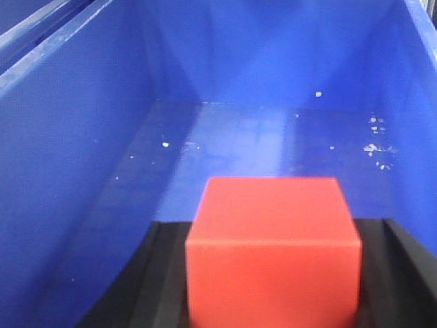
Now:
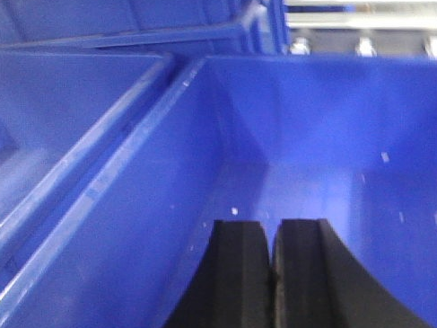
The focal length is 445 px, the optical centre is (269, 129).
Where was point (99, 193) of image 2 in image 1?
[1, 89]
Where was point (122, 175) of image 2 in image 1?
[30, 76]
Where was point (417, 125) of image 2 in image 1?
[350, 60]
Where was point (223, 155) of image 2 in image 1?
[154, 92]
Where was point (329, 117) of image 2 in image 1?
[264, 51]
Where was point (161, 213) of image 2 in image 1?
[80, 132]
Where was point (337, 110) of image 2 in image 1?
[272, 43]
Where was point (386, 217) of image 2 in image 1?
[318, 148]
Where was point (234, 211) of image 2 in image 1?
[165, 144]
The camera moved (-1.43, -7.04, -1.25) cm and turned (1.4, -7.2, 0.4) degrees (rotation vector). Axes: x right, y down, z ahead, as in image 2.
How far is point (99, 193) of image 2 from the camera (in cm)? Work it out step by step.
Match in image 1: (1, 89)
Lens distortion: small
Without the rotation = (1, 89) rotated by (-1.4, 7.2, -0.4) degrees = (72, 104)
Disparity in y = 104 - 193 = -89 px
Pixels from centre = 104 - 129 = -25 px
Depth = (focal length × move down - pixels from centre × move ahead) / disparity = (445 × (-7.04) - (-25) × (-1.25)) / (-89) = (-3132.8 - 31.25) / (-89) = -3164.05 / (-89) = 35.6 cm
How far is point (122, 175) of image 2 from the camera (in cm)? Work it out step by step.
Match in image 1: (30, 76)
Lens distortion: small
Without the rotation = (30, 76) rotated by (-1.4, 7.2, -0.4) degrees = (98, 91)
Disparity in y = 91 - 175 = -84 px
Pixels from centre = 91 - 129 = -38 px
Depth = (focal length × move down - pixels from centre × move ahead) / disparity = (445 × (-7.04) - (-38) × (-1.25)) / (-84) = (-3132.8 - 47.5) / (-84) = -3180.3 / (-84) = 37.9 cm
